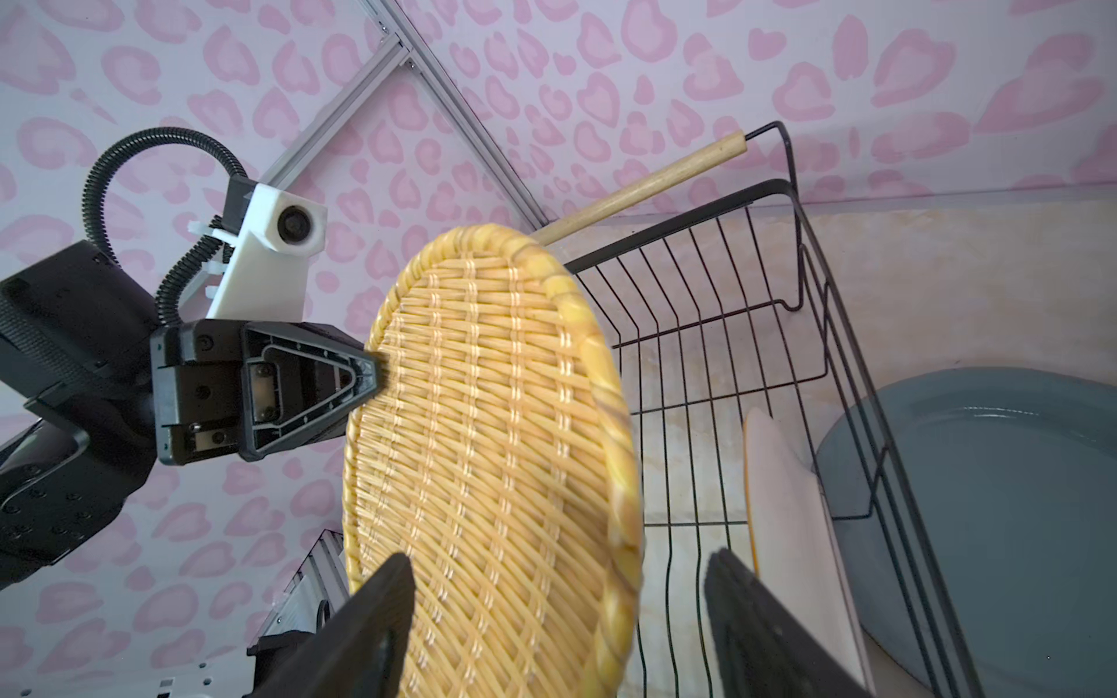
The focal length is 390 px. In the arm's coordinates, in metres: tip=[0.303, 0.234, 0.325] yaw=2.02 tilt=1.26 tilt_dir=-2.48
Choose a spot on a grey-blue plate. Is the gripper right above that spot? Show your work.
Grey-blue plate: at (1006, 437)
Spot straight below the gripper: (594, 593)
Gap right in the image: about 0.198 m
Gap up in the image: about 0.119 m
Image right, in the arm's axes = (cos(yaw), sin(yaw)) = (cos(2.02), sin(2.02)) = (-0.434, 0.901)
Image up, in the arm's axes = (-sin(yaw), cos(yaw)) = (-0.901, -0.434)
Move = gap right * image right + gap up * image up = 0.198 * (-0.434, 0.901) + 0.119 * (-0.901, -0.434) = (-0.193, 0.127) m
Goal = tip + move = (0.303, 0.234) + (-0.193, 0.127) = (0.110, 0.361) m
Distance to move = sqrt((-0.193)^2 + 0.127^2) = 0.231 m
Lined up (within 0.02 m)? 0.231 >= 0.02, so no
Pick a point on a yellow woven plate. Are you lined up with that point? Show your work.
Yellow woven plate: at (490, 463)
Spot straight below the gripper: (594, 593)
Gap right in the image: about -0.047 m
Gap up in the image: about 0.050 m
Image right, in the arm's axes = (cos(yaw), sin(yaw)) = (cos(2.02), sin(2.02)) = (-0.434, 0.901)
Image up, in the arm's axes = (-sin(yaw), cos(yaw)) = (-0.901, -0.434)
Move = gap right * image right + gap up * image up = -0.047 * (-0.434, 0.901) + 0.050 * (-0.901, -0.434) = (-0.025, -0.064) m
Goal = tip + move = (0.303, 0.234) + (-0.025, -0.064) = (0.278, 0.170) m
Distance to move = sqrt((-0.025)^2 + (-0.064)^2) = 0.069 m
Lined up (within 0.02 m)? 0.069 >= 0.02, so no
